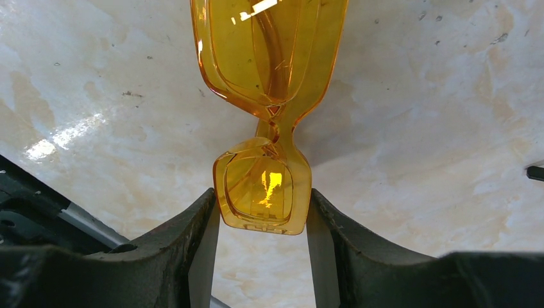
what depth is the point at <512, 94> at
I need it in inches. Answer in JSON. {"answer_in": 5.4}
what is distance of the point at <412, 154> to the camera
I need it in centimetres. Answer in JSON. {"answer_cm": 16.1}
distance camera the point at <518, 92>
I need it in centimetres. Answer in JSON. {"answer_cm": 13.7}
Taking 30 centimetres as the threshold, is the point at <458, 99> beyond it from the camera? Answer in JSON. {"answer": false}
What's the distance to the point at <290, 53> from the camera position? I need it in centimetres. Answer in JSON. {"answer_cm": 10.2}
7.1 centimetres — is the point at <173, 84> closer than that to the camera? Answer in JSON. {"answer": false}
